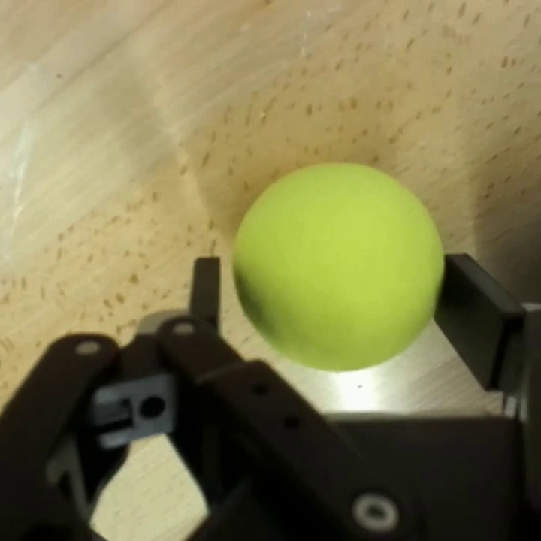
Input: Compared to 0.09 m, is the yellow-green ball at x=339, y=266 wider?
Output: no
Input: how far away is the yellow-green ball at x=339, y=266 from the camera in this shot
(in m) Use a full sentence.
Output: Measured from the camera, the yellow-green ball at x=339, y=266 is 0.135 m away.
